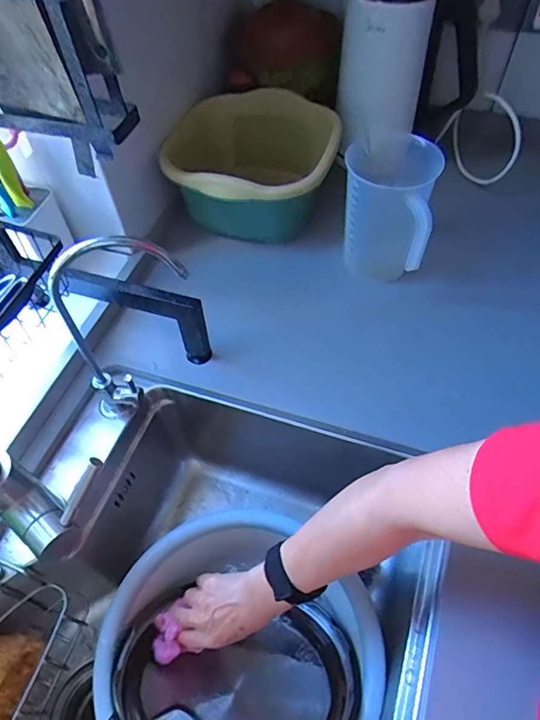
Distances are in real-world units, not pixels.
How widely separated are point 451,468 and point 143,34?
0.867 m

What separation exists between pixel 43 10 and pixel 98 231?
0.364 m

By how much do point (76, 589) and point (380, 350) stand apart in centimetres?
57.5

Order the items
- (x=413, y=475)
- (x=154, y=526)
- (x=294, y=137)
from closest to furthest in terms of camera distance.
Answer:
1. (x=413, y=475)
2. (x=154, y=526)
3. (x=294, y=137)

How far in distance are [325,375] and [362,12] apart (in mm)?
531

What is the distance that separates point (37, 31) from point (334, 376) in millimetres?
626

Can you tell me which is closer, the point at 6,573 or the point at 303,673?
the point at 6,573

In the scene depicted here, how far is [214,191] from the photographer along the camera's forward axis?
2.177ft

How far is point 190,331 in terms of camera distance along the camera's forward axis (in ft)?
1.906

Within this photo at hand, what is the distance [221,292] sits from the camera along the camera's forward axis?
0.810 meters

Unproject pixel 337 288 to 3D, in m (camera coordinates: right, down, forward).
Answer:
(0.105, -0.108, 0.748)

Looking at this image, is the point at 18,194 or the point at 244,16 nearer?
the point at 18,194

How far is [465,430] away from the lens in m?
0.866

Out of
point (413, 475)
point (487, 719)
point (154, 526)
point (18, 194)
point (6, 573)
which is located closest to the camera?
point (413, 475)

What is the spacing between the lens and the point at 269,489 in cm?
72.2

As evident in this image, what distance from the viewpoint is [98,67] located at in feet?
1.294

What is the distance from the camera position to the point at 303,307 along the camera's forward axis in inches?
31.07

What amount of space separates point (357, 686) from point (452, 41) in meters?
0.847

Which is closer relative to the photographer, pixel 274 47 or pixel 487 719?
pixel 487 719

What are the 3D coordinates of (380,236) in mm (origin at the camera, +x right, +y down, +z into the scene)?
(149, -163, 654)

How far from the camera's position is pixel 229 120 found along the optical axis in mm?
833

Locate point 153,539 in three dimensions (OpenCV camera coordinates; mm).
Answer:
(-180, 278, 708)

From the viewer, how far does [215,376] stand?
34.64 inches
